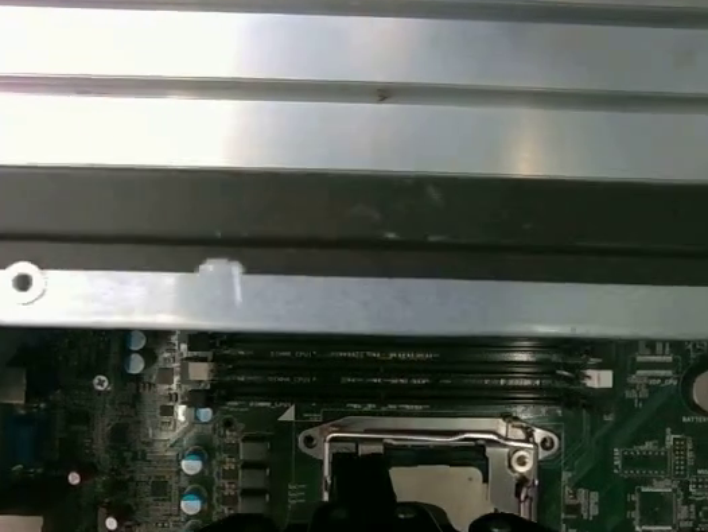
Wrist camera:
Measured point to point, point (435, 260) and the cpu cover at (430, 434) are 6.3 inches apart.
The cpu cover at (430, 434) has a depth from the camera of 8.2 inches.
The distance of point (337, 358) from point (283, 291) is about 5.9 inches.
